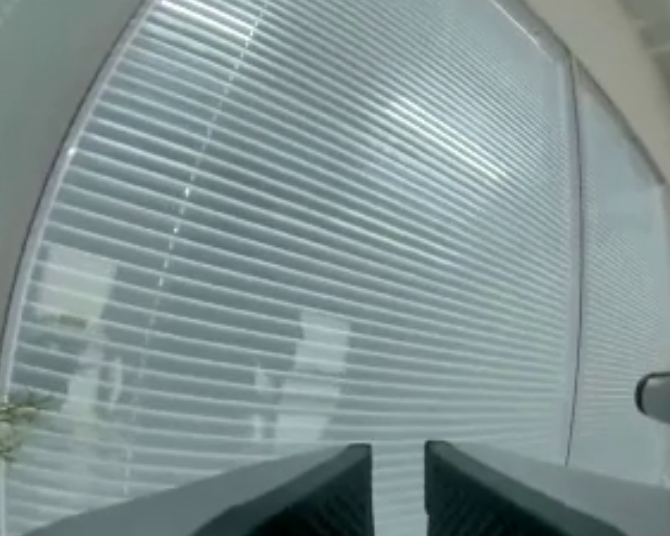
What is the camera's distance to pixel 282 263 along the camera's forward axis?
49.7 cm

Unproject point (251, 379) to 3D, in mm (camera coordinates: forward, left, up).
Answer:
(456, 110, -143)

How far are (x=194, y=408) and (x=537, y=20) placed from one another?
1.398 meters

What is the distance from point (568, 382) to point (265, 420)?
0.780 m

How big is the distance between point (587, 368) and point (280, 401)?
2.832 ft

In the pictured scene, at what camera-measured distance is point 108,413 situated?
0.376 m

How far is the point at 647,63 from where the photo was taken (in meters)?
1.716

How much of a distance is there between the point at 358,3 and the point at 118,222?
58.3cm

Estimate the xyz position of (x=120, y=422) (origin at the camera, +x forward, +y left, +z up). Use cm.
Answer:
(38.0, 25.4, -17.5)

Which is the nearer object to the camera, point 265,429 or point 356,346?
point 265,429

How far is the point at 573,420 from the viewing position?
774 millimetres

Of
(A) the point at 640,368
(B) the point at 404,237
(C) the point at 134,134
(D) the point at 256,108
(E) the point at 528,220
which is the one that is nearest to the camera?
(C) the point at 134,134

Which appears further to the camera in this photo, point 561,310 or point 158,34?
point 561,310

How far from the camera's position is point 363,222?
564 millimetres

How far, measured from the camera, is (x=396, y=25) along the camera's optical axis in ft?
2.162

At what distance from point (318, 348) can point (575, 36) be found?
4.943 ft

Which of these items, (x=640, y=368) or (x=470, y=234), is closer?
(x=470, y=234)

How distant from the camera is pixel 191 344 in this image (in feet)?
1.415

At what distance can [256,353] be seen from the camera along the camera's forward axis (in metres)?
0.464

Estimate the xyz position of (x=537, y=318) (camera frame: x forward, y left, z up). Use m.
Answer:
(0.746, -0.469, -0.117)

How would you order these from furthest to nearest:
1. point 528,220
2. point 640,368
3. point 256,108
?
point 640,368 → point 528,220 → point 256,108

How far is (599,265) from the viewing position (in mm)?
933

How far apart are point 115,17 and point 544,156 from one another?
3.214 ft
